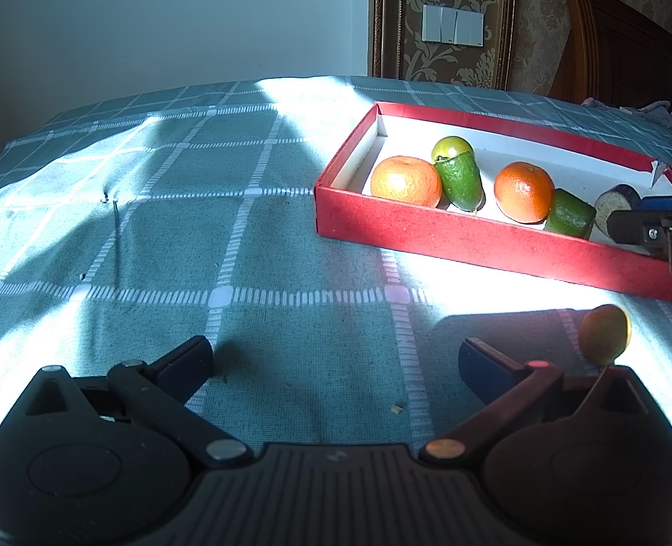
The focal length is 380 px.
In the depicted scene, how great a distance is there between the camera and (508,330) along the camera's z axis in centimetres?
16.9

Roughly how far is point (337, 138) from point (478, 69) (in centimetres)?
69.0

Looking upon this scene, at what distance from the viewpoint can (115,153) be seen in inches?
13.29

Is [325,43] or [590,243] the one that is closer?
[590,243]

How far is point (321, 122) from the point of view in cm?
38.4

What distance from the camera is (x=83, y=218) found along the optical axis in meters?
0.242

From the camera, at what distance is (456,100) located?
483mm

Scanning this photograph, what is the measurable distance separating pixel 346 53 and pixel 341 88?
1.093ft

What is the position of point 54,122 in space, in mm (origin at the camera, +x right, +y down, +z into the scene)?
(-494, -254, 476)

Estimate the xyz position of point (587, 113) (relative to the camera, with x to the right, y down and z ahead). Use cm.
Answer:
(46.3, -28.5, 52.5)

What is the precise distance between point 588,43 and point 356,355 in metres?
1.157

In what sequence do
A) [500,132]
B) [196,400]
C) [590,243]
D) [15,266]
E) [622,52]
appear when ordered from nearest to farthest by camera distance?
[196,400] < [590,243] < [15,266] < [500,132] < [622,52]

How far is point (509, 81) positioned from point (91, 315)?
3.679 feet

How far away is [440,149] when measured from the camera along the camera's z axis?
0.849 ft

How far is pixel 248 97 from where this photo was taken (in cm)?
47.3

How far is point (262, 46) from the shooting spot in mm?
698

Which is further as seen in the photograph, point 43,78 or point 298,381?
point 43,78

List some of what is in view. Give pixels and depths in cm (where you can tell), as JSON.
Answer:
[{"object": "yellow-green round fruit", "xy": [453, 147]}, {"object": "red box", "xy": [497, 245], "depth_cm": 18.9}]
